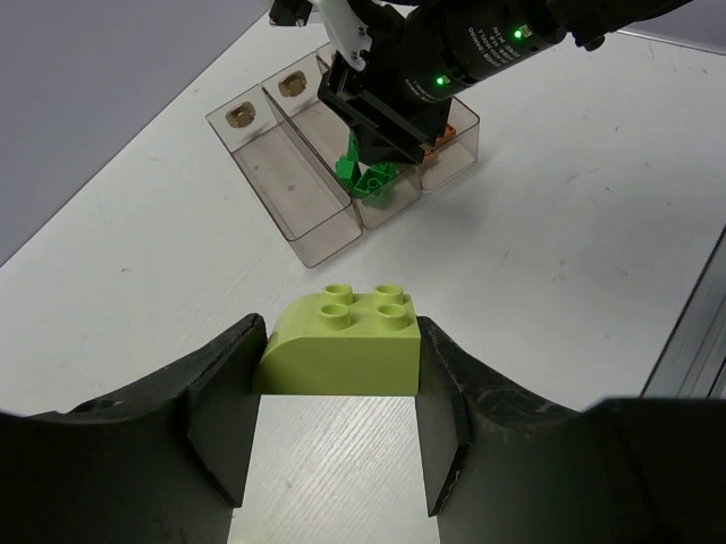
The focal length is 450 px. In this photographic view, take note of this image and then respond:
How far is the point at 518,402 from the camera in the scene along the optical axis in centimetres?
7.5

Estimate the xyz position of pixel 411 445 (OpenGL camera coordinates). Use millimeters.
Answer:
(49, -148, -386)

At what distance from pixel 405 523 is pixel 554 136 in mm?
427

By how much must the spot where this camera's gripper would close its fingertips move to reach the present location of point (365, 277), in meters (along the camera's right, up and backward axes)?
(0.017, 0.016, -0.320)

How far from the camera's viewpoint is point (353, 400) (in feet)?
1.36

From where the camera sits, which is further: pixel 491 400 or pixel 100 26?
pixel 100 26

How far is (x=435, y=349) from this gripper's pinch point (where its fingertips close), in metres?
0.05

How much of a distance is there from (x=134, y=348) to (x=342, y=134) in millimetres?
355

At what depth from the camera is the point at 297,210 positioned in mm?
527

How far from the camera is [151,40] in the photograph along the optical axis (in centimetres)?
60.4

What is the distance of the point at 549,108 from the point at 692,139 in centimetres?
14.8

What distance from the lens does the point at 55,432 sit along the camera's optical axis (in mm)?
47

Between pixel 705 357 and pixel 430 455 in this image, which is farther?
pixel 705 357

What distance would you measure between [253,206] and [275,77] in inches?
6.52

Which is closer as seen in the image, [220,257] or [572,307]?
[572,307]

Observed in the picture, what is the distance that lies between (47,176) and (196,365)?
0.63m

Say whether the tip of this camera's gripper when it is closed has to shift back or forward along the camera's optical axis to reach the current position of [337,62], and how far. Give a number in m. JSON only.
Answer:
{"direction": "forward", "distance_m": 0.152}

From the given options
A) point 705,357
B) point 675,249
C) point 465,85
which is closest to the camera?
point 465,85

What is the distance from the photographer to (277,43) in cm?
68.1

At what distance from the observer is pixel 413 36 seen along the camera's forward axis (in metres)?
0.28

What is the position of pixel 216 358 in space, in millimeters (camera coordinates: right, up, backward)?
(-32, -19, -104)

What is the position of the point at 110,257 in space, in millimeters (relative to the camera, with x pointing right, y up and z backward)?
(-306, 23, -554)

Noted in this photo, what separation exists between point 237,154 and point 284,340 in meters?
0.52

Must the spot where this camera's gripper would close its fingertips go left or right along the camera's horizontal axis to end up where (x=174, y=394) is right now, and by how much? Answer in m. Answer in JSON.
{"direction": "left", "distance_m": 0.028}

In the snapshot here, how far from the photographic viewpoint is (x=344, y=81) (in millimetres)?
296

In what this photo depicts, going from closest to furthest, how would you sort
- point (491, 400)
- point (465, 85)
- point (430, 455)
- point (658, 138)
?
point (491, 400), point (430, 455), point (465, 85), point (658, 138)

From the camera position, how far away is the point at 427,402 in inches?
4.57
